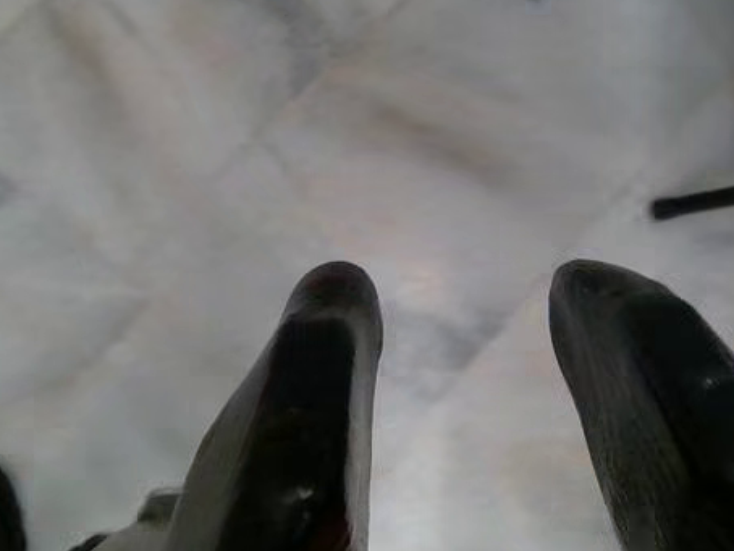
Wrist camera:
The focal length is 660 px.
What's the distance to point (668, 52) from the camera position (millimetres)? 817
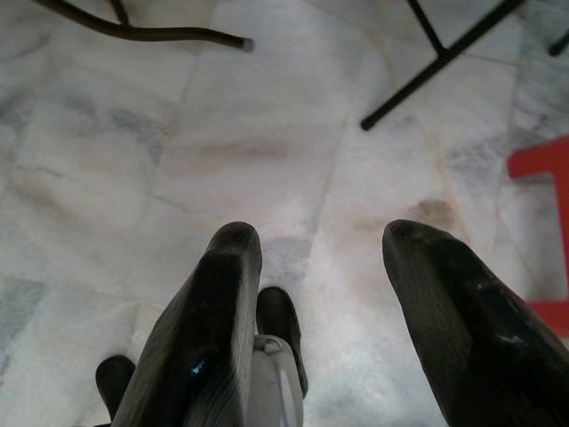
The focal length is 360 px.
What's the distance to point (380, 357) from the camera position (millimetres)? 625
